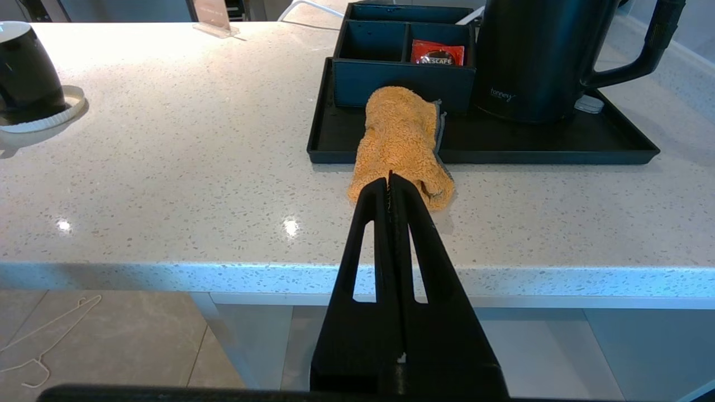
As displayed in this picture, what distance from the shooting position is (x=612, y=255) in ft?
0.900

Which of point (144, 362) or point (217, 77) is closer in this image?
point (217, 77)

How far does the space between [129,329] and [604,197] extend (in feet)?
4.264

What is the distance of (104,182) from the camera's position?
0.346 m

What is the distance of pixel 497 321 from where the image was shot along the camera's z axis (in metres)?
1.007

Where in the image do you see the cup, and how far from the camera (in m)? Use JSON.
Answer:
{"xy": [25, 69], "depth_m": 0.395}

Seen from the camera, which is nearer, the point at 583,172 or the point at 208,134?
the point at 583,172

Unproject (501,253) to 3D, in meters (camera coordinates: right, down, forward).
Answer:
(0.109, 0.040, 0.276)

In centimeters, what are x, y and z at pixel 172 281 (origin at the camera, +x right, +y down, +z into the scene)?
(-14.9, 6.3, 28.5)

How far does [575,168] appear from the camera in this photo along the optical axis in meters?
0.352

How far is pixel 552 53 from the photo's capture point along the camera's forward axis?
1.163ft

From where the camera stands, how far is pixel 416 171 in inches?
11.02

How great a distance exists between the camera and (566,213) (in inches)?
12.06

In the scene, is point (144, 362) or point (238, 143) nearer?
point (238, 143)

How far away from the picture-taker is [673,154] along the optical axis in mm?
367

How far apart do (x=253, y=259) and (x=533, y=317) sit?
0.965 m

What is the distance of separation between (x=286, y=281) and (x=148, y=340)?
106.0 centimetres

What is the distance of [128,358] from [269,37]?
1017 mm
